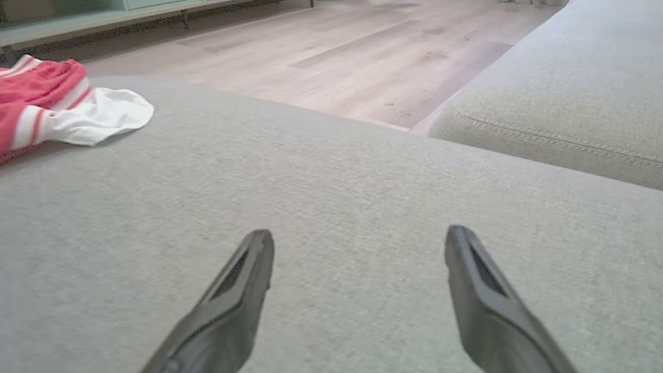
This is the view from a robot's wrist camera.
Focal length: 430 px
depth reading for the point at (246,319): 84 millimeters
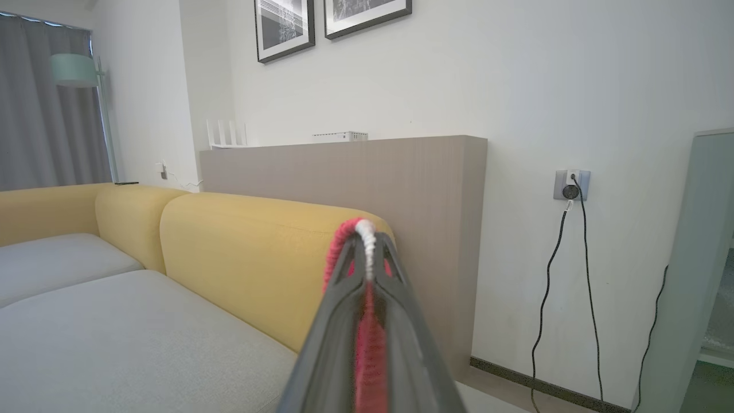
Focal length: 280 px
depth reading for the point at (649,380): 769 millimeters
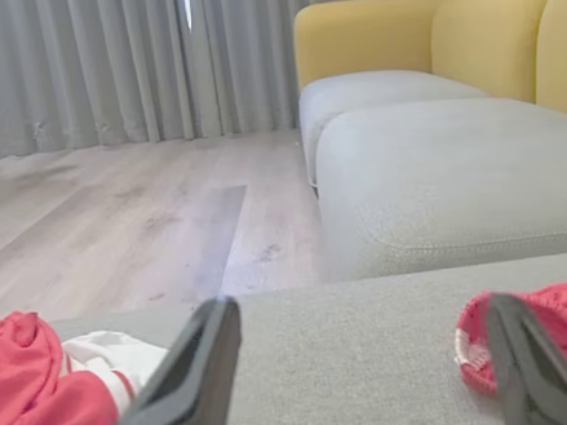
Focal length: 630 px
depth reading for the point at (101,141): 3912 millimeters
